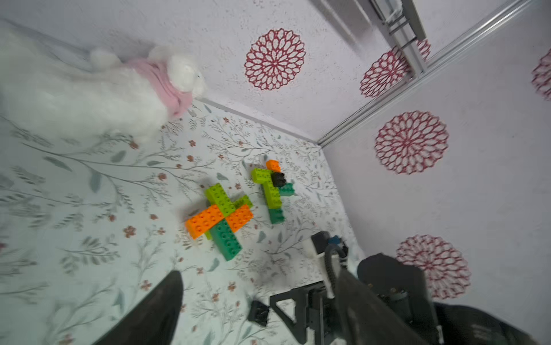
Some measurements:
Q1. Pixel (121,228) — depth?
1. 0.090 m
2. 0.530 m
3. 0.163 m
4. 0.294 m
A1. 4.

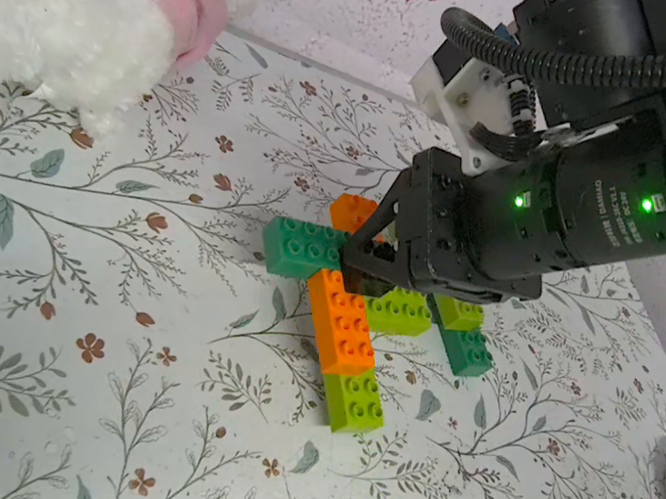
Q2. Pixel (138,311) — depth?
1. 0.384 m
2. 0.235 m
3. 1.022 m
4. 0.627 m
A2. 1.

